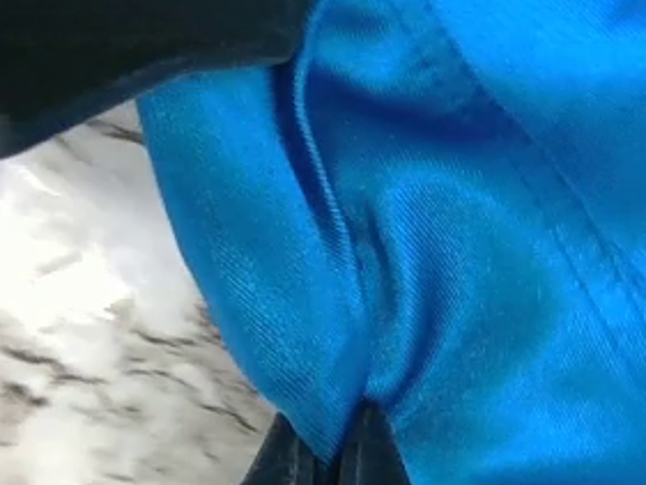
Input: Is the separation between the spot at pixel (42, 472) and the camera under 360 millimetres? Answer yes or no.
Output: Yes
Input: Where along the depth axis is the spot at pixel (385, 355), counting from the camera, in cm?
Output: Approx. 14.4 centimetres
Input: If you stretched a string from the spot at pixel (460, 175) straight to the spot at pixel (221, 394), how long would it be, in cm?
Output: Approx. 5.3 centimetres
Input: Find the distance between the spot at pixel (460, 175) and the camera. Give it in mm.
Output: Approx. 141 millimetres
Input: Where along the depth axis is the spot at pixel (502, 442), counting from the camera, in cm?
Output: Approx. 14.6 centimetres
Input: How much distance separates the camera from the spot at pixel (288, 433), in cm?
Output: Approx. 13.1 centimetres
